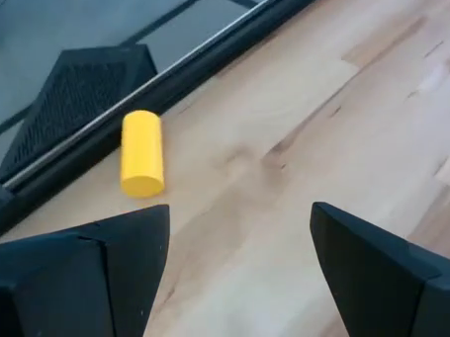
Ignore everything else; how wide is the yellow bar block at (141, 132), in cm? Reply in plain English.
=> Measured across, the yellow bar block at (141, 132) comes to 3.0 cm.
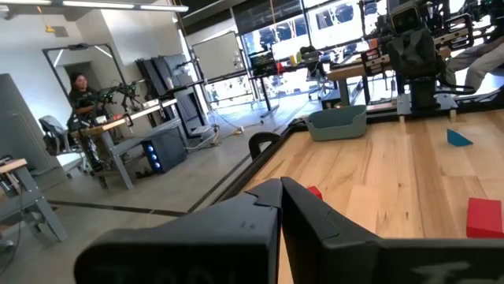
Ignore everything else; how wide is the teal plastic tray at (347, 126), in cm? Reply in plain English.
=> Measured across, the teal plastic tray at (347, 126) comes to 14.3 cm.
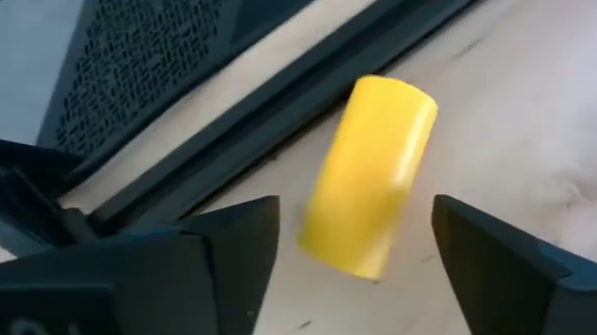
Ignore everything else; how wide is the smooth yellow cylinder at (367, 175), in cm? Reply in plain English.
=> Measured across, the smooth yellow cylinder at (367, 175) comes to 2.9 cm.
